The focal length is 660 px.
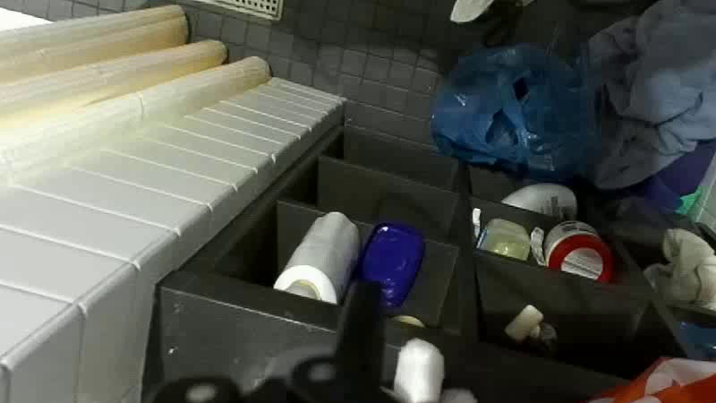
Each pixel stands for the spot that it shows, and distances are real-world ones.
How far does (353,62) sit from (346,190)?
1.461 ft

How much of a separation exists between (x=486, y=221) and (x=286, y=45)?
24.95 inches

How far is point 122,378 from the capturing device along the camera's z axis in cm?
54.0

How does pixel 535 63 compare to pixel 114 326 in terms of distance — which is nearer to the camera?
pixel 114 326

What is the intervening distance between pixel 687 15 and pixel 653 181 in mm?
349

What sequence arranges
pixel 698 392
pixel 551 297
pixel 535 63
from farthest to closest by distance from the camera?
pixel 535 63
pixel 551 297
pixel 698 392

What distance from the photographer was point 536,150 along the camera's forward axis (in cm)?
127.8

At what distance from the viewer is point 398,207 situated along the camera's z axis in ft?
3.575

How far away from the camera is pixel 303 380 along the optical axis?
11.2cm

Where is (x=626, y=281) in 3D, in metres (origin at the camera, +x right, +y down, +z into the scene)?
(0.389, 0.116, 0.908)

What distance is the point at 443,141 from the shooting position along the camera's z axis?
1.362m

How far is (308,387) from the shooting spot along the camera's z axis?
110 mm

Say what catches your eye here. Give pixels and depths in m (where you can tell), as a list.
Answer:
- blue-violet container [393,263]: 0.828 m
- white canister [323,249]: 0.721 m
- red-rimmed jar [582,263]
- floor [372,12]: 1.411 m

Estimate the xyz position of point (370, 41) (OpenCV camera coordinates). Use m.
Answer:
(0.031, -0.340, 1.428)

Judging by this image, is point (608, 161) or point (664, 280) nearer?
point (664, 280)

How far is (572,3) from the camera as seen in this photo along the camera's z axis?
1.360 m

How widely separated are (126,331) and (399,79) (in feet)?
3.359

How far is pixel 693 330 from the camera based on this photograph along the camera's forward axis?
30.92 inches
